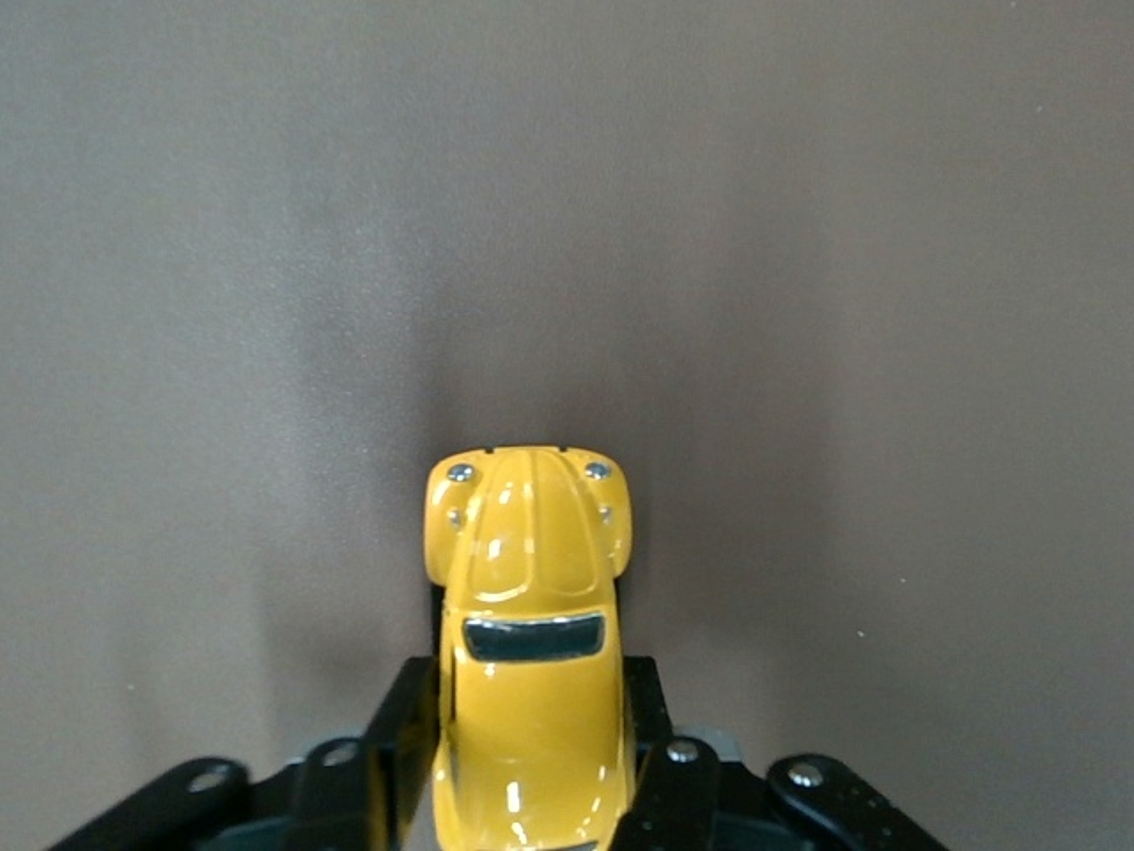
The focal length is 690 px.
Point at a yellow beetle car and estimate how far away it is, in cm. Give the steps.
Position in the image: (525, 522)
Edges: (439, 649), (620, 647)
Apparent size = √((620 - 439)² + (649 - 647)²) = 181 px
Real size ≈ 3.8 cm
Depth = focal length × real size / apparent size = 690 × 3.8 / 181 = 14.5 cm
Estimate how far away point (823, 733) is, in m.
0.187
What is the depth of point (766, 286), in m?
0.176
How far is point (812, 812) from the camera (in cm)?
9.9
